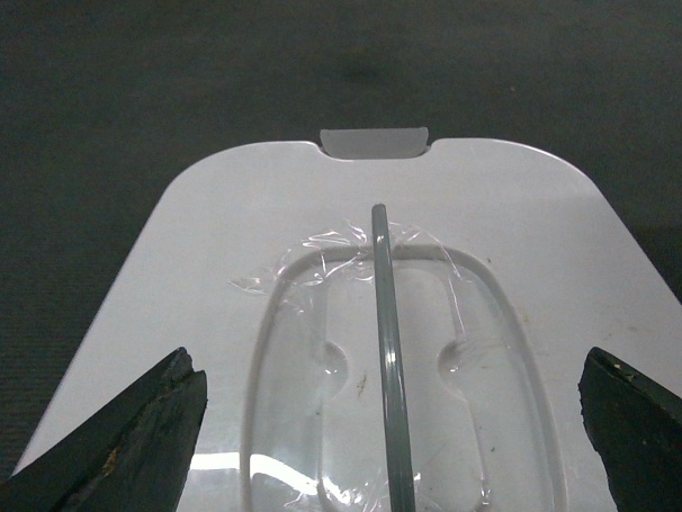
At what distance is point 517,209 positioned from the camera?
21.0 cm

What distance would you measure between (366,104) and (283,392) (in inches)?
11.14

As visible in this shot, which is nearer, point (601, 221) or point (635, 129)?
point (601, 221)

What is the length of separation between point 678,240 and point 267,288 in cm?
22.4

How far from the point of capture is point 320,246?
0.221 meters

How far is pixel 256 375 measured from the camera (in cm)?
16.7

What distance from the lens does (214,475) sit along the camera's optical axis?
0.450 feet

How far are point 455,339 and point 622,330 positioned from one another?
6.3 cm

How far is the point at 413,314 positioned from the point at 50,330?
16.5 centimetres

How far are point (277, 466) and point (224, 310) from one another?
0.238ft

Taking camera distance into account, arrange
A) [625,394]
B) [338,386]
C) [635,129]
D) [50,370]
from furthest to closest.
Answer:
[635,129]
[50,370]
[338,386]
[625,394]

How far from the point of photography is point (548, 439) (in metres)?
0.143

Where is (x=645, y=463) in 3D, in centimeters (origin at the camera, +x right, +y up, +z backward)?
(5.4, -3.7, -7.8)

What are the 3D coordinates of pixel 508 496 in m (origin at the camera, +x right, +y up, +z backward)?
(0.049, -0.072, -0.131)

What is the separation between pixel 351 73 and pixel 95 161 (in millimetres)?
238

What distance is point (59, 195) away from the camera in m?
0.290

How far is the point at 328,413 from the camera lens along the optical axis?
14.6cm

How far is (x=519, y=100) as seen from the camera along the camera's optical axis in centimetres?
36.9

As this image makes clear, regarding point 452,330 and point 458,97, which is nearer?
point 452,330

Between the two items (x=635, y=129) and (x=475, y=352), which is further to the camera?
(x=635, y=129)

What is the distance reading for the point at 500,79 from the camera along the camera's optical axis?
405 millimetres

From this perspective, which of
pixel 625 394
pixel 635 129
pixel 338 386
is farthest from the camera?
pixel 635 129

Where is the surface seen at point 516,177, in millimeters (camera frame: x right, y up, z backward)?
(89, 40, -228)
